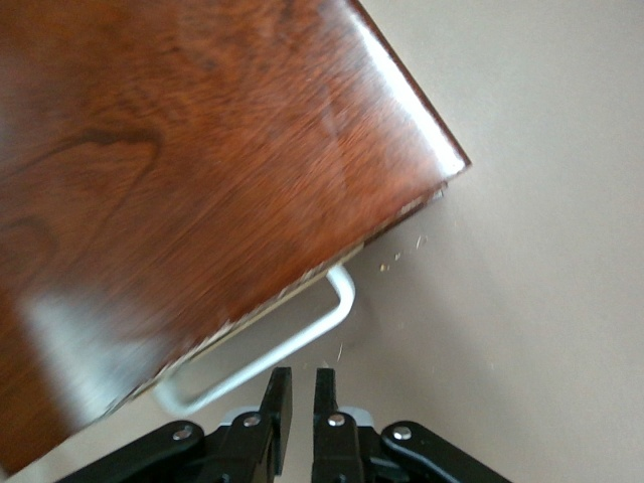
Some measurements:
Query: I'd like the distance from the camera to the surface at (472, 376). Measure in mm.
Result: Approximately 387 millimeters.
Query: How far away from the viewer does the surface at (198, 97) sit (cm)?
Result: It's 18.8 centimeters away.
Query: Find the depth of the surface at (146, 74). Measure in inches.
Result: Maybe 7.6 inches.
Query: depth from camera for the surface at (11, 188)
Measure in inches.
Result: The camera is 8.7 inches from the surface at (11, 188).
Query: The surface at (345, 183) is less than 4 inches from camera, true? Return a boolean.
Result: False
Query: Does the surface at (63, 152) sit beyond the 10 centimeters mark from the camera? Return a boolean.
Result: True
